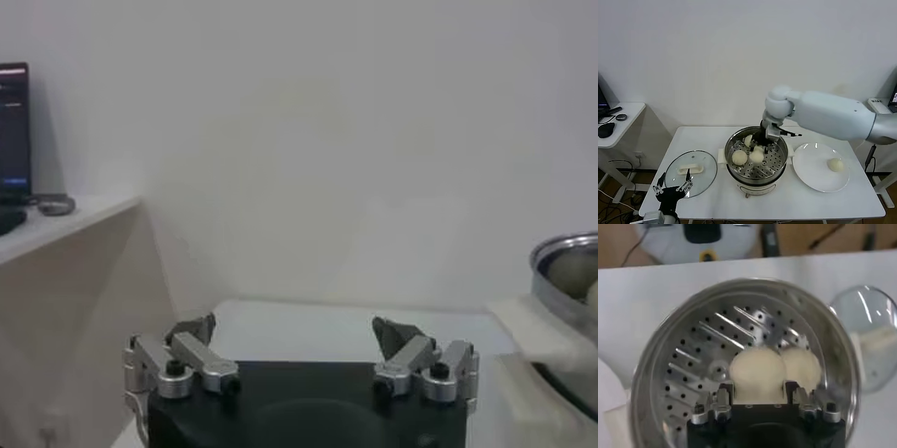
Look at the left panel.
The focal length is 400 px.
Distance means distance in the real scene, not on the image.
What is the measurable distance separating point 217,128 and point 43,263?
50.2cm

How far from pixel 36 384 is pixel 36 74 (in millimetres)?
713

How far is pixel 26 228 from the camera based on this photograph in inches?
22.16

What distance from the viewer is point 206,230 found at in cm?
75.6

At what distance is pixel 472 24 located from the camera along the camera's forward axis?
23.94 inches

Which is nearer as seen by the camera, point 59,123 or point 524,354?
point 524,354

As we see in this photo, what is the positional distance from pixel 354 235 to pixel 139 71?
48.3cm

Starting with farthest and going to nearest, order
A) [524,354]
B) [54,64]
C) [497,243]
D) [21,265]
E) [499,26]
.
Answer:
1. [21,265]
2. [54,64]
3. [497,243]
4. [499,26]
5. [524,354]

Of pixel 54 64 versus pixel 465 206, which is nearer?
pixel 465 206

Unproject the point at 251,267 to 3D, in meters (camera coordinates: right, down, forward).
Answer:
(-0.091, 0.082, 0.759)

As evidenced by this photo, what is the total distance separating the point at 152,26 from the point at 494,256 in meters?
0.702

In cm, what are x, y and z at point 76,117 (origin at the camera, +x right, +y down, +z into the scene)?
(-42.4, -20.4, 74.4)

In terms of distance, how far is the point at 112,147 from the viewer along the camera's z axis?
0.747m

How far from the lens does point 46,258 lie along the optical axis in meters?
0.836

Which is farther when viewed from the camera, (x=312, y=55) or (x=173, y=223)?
(x=173, y=223)

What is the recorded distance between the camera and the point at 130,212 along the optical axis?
77.4 centimetres

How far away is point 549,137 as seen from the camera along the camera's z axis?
62.8 cm

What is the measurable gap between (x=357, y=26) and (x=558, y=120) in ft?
1.111

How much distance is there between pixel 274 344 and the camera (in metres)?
0.623

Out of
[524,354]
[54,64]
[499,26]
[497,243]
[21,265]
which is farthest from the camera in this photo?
[21,265]

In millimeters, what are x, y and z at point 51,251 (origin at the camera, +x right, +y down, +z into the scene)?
(-529, 59, 828)

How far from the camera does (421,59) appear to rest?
629 millimetres

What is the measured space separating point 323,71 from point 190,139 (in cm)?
26.2
